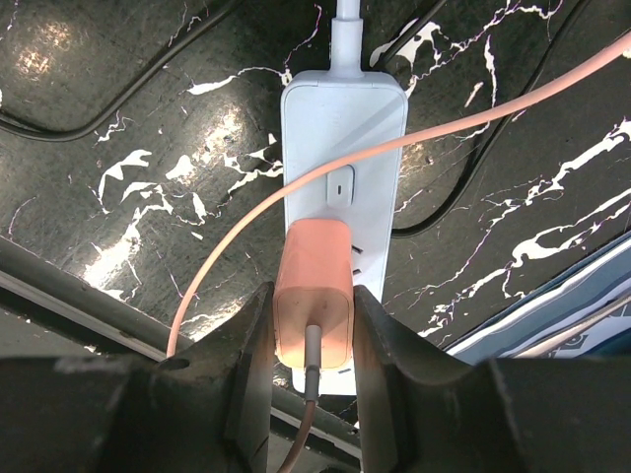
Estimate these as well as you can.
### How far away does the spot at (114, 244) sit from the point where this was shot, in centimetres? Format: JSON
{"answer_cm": 18.9}

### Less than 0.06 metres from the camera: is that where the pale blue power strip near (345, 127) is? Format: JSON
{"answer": false}

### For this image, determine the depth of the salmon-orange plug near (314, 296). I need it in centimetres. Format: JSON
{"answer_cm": 12.5}

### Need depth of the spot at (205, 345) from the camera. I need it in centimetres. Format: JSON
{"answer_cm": 8.3}

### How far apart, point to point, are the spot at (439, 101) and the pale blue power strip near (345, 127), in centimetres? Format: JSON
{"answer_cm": 5.2}

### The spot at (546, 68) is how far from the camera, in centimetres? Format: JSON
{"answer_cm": 15.7}

